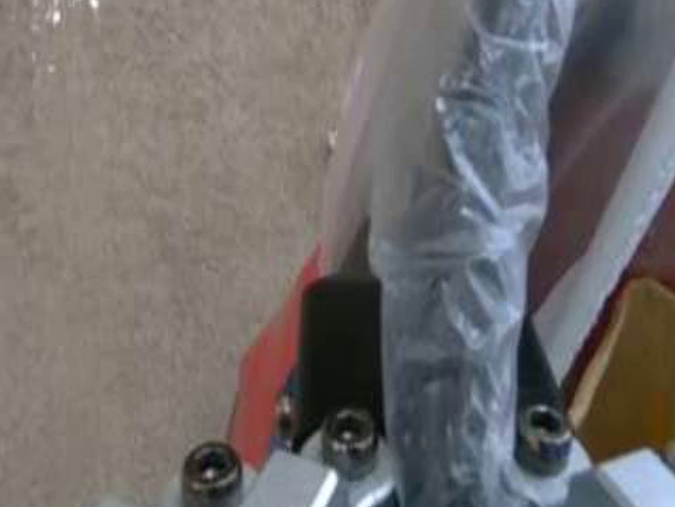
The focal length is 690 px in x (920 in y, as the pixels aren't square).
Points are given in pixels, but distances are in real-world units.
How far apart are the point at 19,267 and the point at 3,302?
0.018 meters

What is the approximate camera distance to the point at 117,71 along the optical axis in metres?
0.445

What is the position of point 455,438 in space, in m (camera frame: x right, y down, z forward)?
(0.015, 0.018, 0.090)

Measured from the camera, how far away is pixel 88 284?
401mm

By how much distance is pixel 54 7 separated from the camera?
1.450 feet

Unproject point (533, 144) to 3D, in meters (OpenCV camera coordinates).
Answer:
(0.028, -0.012, 0.100)

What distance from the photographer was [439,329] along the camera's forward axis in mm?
94

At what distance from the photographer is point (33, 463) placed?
1.196ft

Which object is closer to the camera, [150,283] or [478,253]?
[478,253]

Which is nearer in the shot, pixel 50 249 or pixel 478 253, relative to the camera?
pixel 478 253

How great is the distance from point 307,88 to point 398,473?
0.420 m

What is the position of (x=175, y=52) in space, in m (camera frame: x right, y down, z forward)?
(-0.107, -0.100, 0.464)

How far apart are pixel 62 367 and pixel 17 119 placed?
11.8cm

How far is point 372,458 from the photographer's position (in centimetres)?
9.2

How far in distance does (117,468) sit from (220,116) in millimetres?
184

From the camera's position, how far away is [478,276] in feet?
0.312

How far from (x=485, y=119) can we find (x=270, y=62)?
0.407 meters

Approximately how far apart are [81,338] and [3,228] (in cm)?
6.5

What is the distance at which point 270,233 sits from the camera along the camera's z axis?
45.2 centimetres

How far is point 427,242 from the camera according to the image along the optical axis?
97 mm
